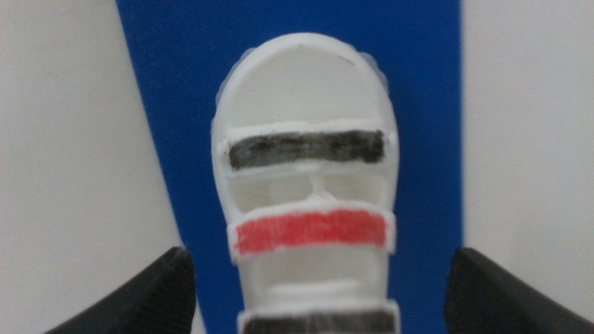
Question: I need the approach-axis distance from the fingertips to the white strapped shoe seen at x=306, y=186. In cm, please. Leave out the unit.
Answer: 0.7

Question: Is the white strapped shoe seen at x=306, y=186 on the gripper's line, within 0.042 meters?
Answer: yes

